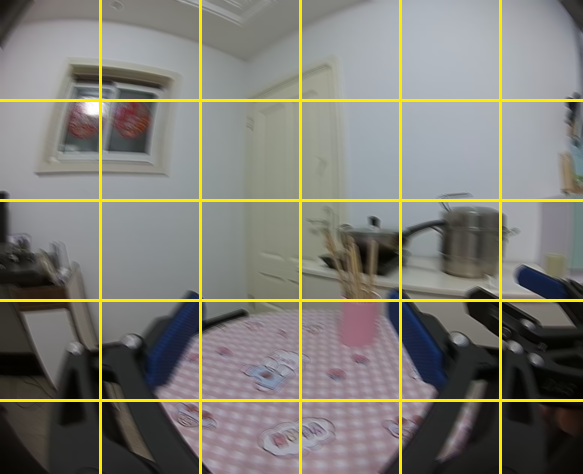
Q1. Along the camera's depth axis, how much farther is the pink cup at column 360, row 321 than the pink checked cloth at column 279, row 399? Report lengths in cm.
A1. 14.0

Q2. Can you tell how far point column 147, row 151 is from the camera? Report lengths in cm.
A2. 137.5

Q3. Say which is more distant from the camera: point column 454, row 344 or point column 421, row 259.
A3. point column 421, row 259

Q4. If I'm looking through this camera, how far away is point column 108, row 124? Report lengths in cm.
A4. 111.1

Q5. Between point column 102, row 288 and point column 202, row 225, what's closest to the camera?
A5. point column 102, row 288

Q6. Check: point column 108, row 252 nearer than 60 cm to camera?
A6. nope

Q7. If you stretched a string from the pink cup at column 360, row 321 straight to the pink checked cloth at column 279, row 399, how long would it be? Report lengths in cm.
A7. 22.3

